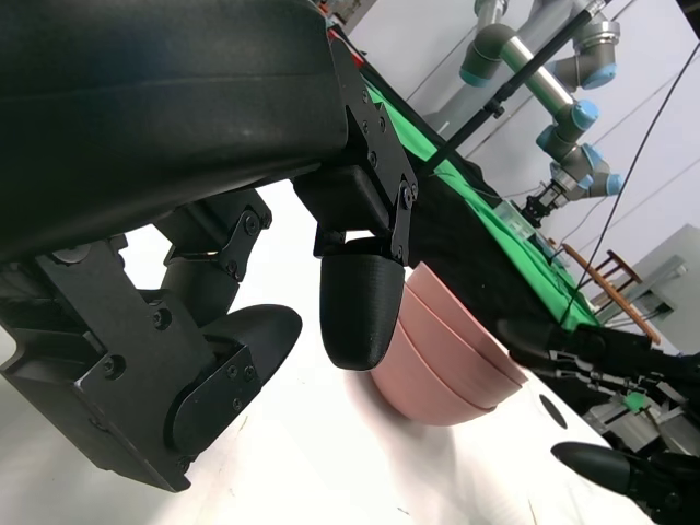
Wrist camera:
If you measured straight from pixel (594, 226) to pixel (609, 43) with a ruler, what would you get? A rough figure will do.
0.84 m
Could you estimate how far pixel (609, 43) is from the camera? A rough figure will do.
1.56 m
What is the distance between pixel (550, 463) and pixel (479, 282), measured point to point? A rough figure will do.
0.53 m
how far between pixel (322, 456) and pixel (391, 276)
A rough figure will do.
0.16 m
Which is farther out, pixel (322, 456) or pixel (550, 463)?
Pixel (550, 463)
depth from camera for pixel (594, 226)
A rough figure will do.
2.07 m
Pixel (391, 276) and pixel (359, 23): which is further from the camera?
Pixel (359, 23)
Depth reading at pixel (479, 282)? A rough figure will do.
0.99 m
